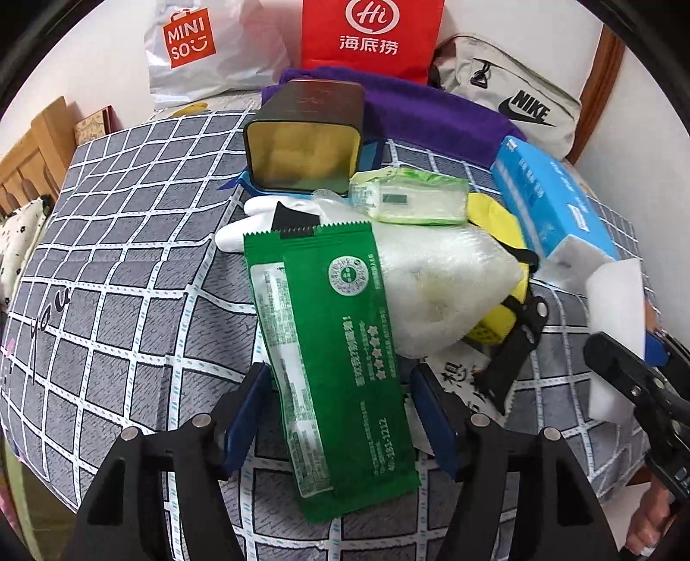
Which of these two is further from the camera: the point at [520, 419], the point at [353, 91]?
The point at [353, 91].

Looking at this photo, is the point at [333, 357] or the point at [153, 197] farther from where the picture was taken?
The point at [153, 197].

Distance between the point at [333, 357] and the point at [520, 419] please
4.8 inches.

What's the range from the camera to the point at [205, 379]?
4.2 inches.

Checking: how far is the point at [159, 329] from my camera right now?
4.8 inches.

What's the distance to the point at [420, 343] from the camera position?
4.1 inches.

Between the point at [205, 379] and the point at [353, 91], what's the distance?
9.4 inches.

